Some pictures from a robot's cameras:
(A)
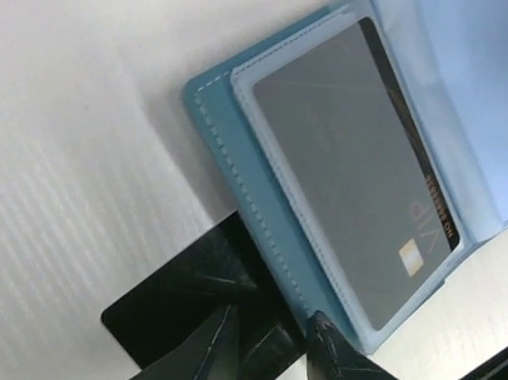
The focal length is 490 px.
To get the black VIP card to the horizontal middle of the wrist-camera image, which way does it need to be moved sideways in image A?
left

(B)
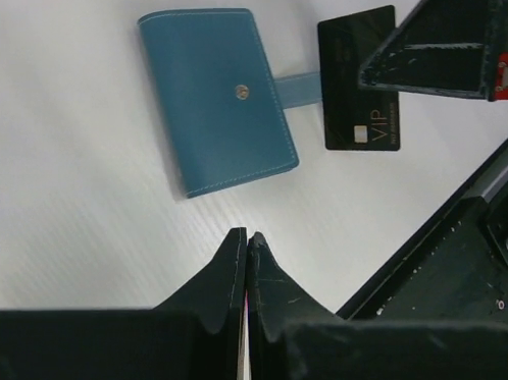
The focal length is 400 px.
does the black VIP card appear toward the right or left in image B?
right

